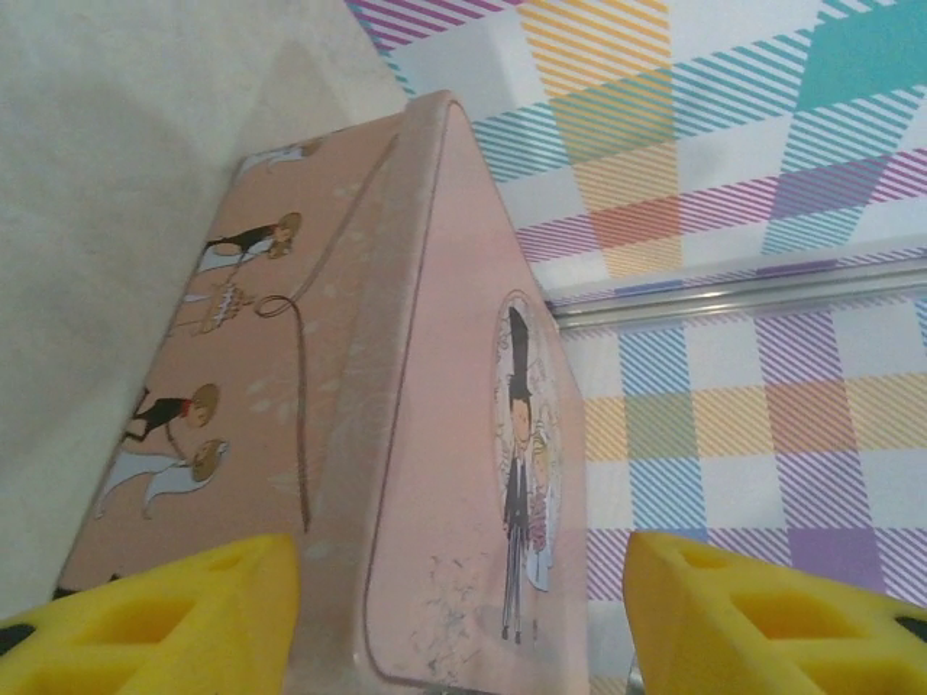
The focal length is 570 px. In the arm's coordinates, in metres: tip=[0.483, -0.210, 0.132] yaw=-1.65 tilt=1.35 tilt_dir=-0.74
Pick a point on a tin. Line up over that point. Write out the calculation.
Tin: pixel (436, 436)
Spot straight below the gripper: (8, 576)
Offset right in the picture: about 0.039 m
Offset up in the picture: about 0.034 m
Picture right, in the arm's axes = (cos(yaw), sin(yaw)) = (cos(-1.65), sin(-1.65)) = (-0.079, -0.997)
Picture up, in the arm's axes = (-sin(yaw), cos(yaw)) = (0.997, -0.079)
Move = offset right * picture right + offset up * picture up = 0.039 * (-0.079, -0.997) + 0.034 * (0.997, -0.079) = (0.031, -0.042) m
Target = tip + move = (0.483, -0.210) + (0.031, -0.042) = (0.514, -0.252) m
Distance to move = sqrt(0.031^2 + (-0.042)^2) = 0.052 m
Lined up already (within 0.02 m)? 0.052 >= 0.02, so no
